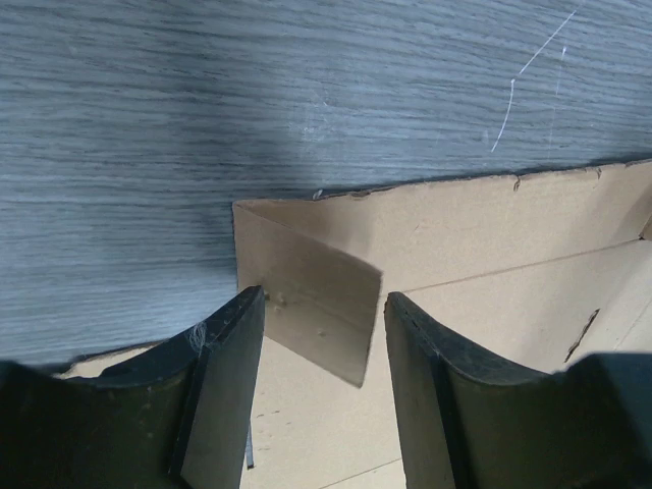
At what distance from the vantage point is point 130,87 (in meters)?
0.108

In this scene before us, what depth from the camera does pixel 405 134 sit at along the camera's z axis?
0.483 ft

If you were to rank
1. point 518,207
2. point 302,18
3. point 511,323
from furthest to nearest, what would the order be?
1. point 511,323
2. point 518,207
3. point 302,18

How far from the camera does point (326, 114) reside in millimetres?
132

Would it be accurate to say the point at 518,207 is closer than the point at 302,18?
No

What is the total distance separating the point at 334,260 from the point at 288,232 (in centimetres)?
1.8

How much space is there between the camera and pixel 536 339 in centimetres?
27.8

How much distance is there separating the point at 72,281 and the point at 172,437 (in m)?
0.094

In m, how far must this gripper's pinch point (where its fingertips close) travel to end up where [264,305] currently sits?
0.022

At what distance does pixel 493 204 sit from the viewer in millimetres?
183

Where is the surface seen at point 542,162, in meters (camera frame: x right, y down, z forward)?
(0.099, -0.039, 0.182)

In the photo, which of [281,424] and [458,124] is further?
[281,424]

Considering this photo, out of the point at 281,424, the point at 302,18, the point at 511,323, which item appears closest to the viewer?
the point at 302,18

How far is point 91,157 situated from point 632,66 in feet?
0.694

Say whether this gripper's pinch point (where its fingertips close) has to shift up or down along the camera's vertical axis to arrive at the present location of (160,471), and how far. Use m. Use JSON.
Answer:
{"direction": "down", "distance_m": 0.020}

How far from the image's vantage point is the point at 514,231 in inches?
7.90

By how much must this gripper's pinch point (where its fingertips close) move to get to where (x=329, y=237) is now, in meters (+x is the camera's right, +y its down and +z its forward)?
(0.004, -0.020, 0.010)

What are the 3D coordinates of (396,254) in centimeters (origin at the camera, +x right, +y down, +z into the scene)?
(3.2, 0.4, 17.9)

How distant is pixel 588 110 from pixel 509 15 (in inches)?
2.67

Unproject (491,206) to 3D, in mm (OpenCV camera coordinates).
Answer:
(76, -18, 183)

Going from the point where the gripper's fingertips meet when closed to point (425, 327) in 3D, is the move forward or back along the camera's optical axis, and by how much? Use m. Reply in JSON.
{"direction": "back", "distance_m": 0.048}

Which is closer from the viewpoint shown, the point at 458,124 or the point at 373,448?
the point at 458,124

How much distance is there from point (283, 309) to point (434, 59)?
10.3cm

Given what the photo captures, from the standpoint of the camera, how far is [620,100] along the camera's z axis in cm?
17.7

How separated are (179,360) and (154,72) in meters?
0.078

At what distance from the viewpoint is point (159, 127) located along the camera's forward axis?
0.116 metres

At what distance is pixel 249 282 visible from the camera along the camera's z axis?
15.3cm
